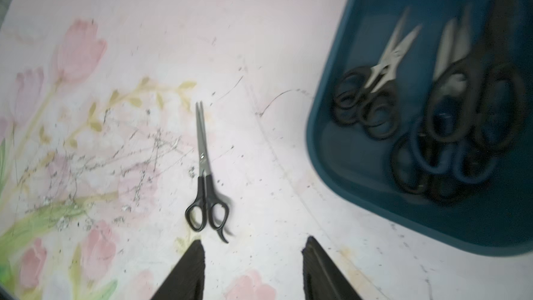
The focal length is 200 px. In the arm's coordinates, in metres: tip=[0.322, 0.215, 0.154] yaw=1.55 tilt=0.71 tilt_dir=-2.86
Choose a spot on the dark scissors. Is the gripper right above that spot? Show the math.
Dark scissors: at (477, 99)
Spot straight below the gripper: (282, 210)
Error right in the picture: about 0.166 m
Error up in the picture: about 0.092 m
Picture right, in the arm's axes = (cos(yaw), sin(yaw)) = (cos(1.55), sin(1.55)) = (0.021, 1.000)
Picture up, in the arm's axes = (-sin(yaw), cos(yaw)) = (-1.000, 0.021)
Move = error right * picture right + error up * picture up = 0.166 * (0.021, 1.000) + 0.092 * (-1.000, 0.021) = (-0.089, 0.168) m
New position = tip + move = (0.322, 0.215) + (-0.089, 0.168) = (0.233, 0.383) m
Distance to move = sqrt((-0.089)^2 + 0.168^2) = 0.190 m
Lined up (within 0.02 m)? 0.190 >= 0.02, so no
